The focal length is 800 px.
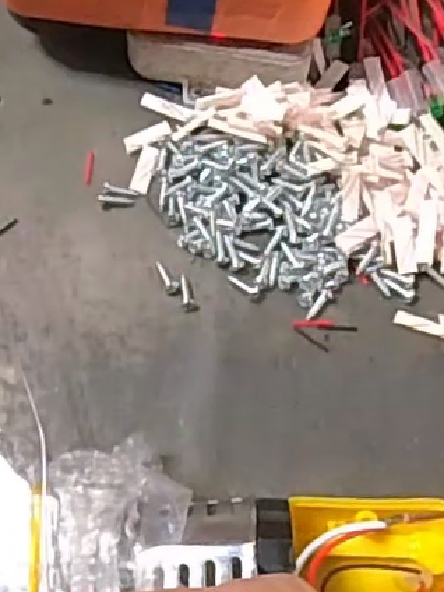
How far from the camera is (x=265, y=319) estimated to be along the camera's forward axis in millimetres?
303

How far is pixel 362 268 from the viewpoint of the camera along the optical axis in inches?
12.15

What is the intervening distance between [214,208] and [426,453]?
11.7 cm

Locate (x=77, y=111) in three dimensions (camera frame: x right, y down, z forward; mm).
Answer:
(-61, -78, 331)

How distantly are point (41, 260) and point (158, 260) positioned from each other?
0.046 meters

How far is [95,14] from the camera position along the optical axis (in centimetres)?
29.7

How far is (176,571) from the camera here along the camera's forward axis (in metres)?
0.226

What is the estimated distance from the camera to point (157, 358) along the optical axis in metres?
0.296

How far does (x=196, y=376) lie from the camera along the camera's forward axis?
0.966 feet

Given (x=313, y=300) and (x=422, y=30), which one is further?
(x=422, y=30)

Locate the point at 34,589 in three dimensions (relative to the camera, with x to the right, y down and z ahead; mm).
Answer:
(-57, 88, 239)

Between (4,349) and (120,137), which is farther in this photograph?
(120,137)

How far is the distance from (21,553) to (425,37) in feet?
0.858

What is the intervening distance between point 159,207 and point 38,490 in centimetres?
12.1

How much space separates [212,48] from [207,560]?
0.190m

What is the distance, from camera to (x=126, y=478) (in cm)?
24.5

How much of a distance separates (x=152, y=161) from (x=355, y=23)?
10.8cm

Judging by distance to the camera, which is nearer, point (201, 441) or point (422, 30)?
point (201, 441)

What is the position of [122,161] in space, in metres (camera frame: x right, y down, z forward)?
(-0.041, -0.055, 0.322)

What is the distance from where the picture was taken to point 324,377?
0.297m

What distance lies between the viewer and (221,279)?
307 mm
